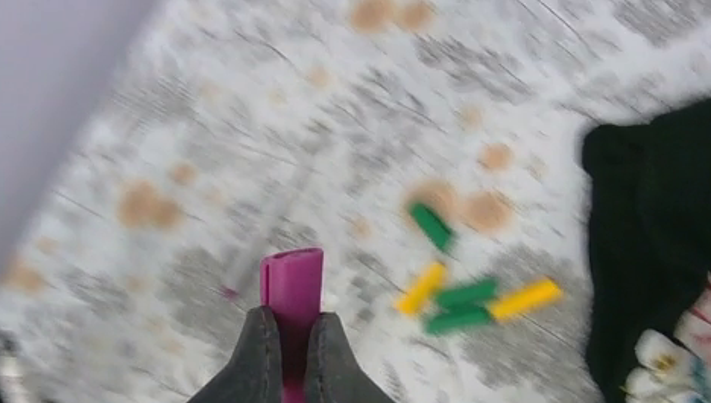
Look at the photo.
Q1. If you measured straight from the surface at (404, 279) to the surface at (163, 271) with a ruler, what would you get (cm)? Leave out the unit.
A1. 22

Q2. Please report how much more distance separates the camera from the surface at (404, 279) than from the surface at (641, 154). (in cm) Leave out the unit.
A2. 8

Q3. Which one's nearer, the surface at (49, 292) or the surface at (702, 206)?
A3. surface at (702, 206)

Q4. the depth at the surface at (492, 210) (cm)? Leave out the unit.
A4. 44

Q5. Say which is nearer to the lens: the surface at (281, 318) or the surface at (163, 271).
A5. surface at (281, 318)

